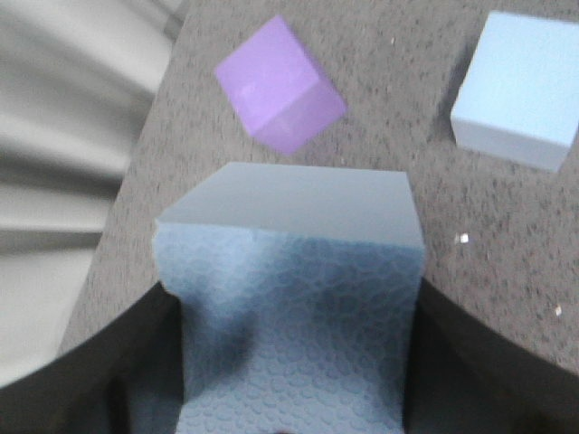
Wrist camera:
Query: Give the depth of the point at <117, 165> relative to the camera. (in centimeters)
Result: 42.3
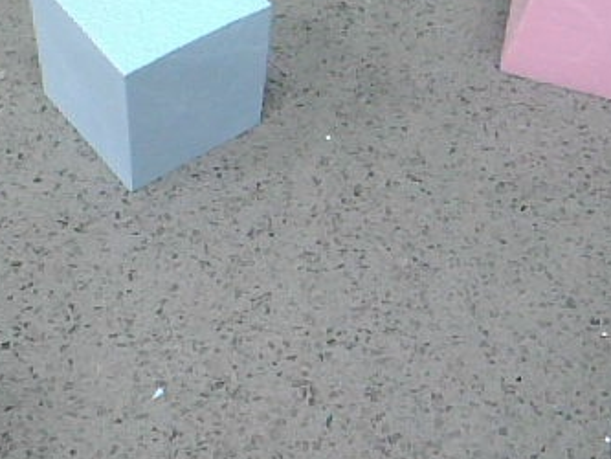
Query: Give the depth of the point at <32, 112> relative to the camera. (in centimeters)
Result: 33.8
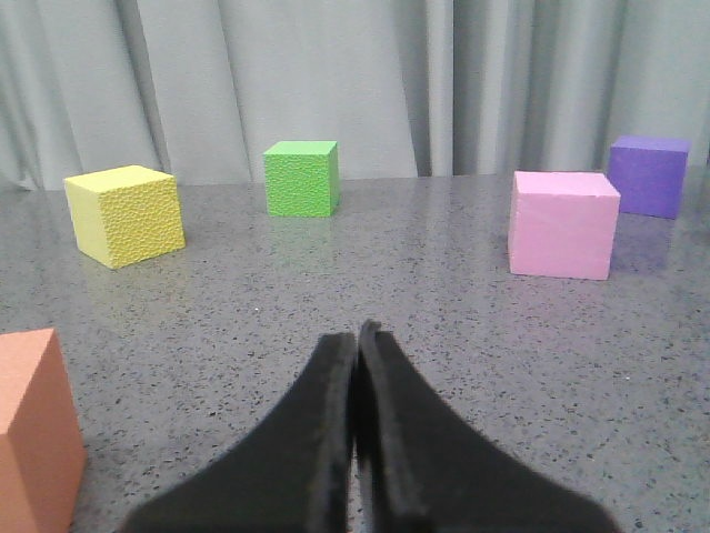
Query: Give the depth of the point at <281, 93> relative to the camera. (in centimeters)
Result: 60.3
